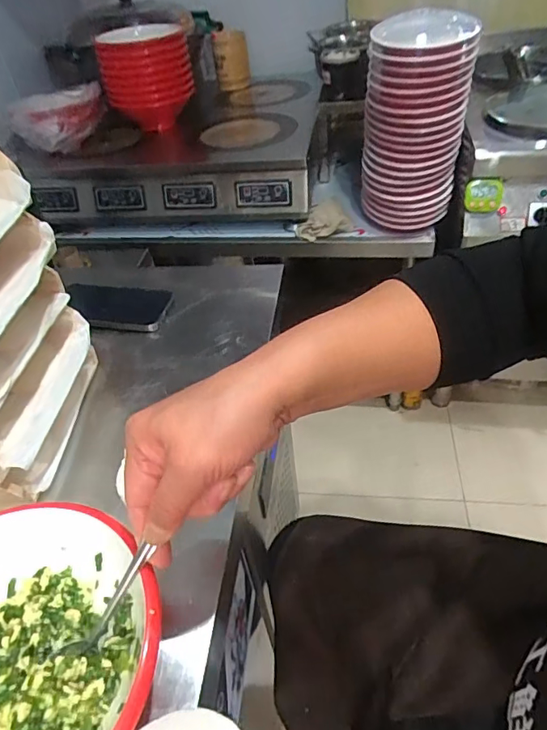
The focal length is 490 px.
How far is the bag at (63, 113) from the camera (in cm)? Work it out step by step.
Endpoints: (11, 128), (106, 107)
Real size ≈ 24.0 cm
Apparent size = sqrt((106 - 11)^2 + (128 - 107)^2) = 97 px
Distance from the camera = focal length * real size / apparent size = 490 * 24.0 / 97 = 121.2 cm
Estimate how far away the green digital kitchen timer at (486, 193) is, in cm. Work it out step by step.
Endpoints: (464, 195), (503, 195)
Real size ≈ 7.7 cm
Apparent size = 503 - 464 = 39 px
Distance from the camera = focal length * real size / apparent size = 490 * 7.7 / 39 = 96.7 cm
